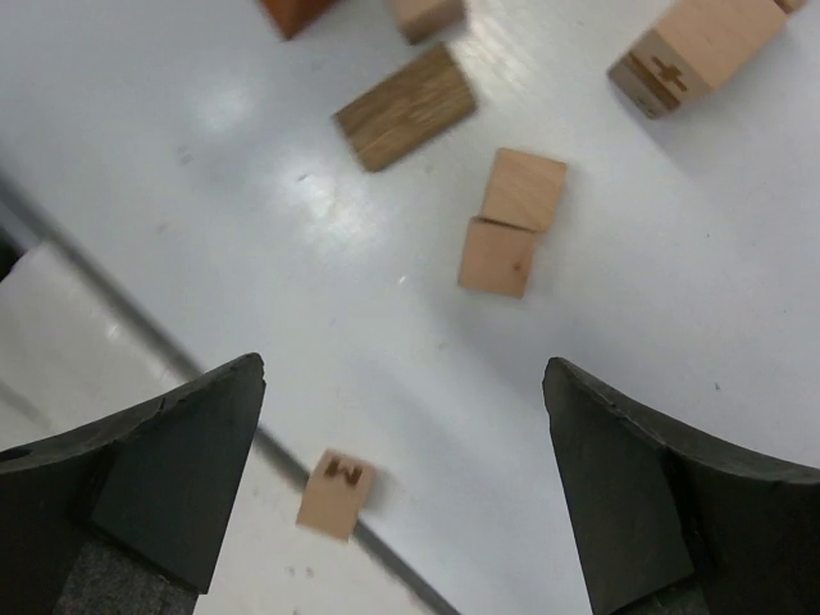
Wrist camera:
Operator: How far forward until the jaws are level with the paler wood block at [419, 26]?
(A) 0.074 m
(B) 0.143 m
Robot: B
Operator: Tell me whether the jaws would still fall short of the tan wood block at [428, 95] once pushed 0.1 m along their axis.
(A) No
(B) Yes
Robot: B
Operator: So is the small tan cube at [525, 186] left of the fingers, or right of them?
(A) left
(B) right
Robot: B
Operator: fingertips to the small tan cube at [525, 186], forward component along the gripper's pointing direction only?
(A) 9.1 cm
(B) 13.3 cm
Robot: A
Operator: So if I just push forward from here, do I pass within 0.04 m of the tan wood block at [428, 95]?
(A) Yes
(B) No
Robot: A
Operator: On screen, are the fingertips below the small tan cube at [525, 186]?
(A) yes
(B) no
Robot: A
